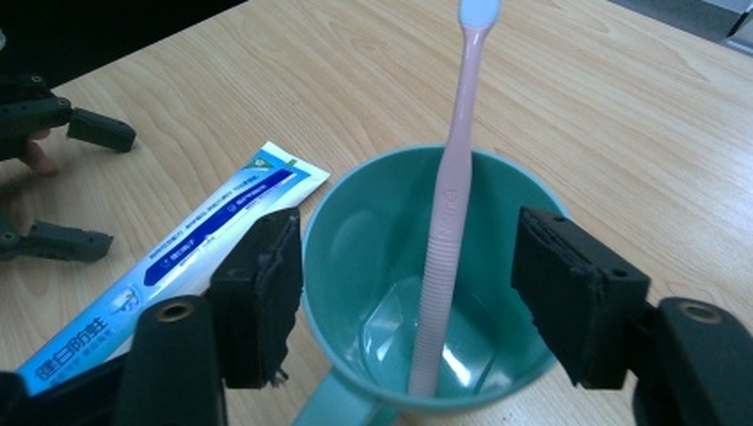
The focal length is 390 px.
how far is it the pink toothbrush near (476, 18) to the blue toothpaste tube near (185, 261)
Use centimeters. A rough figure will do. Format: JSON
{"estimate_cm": 18}
